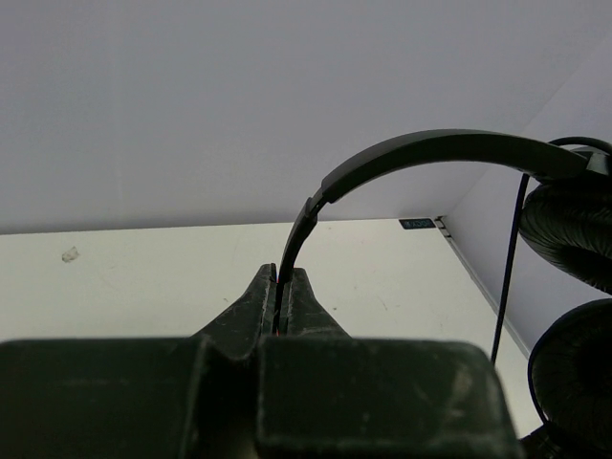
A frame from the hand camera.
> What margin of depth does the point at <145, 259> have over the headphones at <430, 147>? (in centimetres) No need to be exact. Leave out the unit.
55
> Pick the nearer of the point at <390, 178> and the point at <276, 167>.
point at <276, 167>
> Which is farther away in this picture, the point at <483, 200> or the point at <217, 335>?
point at <483, 200>
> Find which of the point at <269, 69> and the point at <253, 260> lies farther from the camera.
point at <253, 260>
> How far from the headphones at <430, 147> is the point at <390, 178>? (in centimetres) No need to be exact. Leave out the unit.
74
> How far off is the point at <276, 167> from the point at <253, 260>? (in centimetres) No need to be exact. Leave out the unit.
18
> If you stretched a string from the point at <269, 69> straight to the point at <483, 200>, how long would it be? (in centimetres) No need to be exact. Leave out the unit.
66
